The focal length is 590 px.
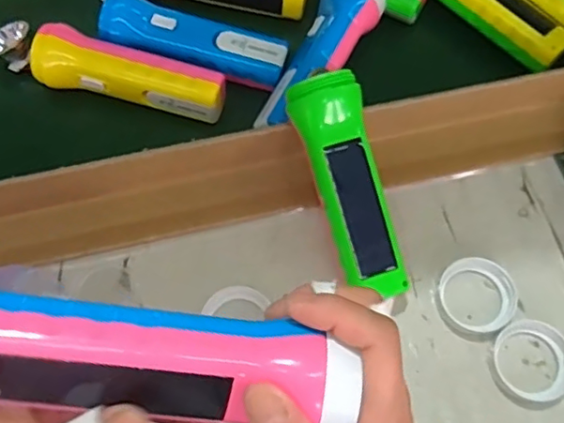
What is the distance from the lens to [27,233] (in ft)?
1.462

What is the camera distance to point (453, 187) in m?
0.463

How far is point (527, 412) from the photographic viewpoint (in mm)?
406

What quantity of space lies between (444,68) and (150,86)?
272 mm

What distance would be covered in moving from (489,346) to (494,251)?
0.073m

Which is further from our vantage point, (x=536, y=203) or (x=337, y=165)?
(x=536, y=203)

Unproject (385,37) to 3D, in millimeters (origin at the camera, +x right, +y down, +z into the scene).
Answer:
(97, -164, 560)

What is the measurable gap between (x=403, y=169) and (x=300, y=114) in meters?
0.110

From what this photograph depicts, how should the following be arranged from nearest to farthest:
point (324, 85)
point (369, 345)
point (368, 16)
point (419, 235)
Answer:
point (369, 345), point (324, 85), point (419, 235), point (368, 16)

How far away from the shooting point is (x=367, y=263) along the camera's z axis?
39.6 centimetres

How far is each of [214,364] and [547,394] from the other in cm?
27.7

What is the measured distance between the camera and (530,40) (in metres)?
0.494

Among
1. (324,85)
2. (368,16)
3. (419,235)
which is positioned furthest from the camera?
(368,16)

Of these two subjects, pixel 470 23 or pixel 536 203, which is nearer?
pixel 536 203

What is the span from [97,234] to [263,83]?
18.6 centimetres

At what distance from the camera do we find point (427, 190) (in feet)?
1.513

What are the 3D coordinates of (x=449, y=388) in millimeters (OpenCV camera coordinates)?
(115, 123, 406)

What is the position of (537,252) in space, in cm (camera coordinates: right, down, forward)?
(19.0, 3.1, 44.4)

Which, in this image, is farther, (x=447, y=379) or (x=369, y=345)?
(x=447, y=379)

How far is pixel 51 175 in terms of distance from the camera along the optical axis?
414 mm

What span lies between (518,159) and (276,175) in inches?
7.64

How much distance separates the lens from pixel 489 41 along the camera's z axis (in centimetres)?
53.3

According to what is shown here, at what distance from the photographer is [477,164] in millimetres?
471
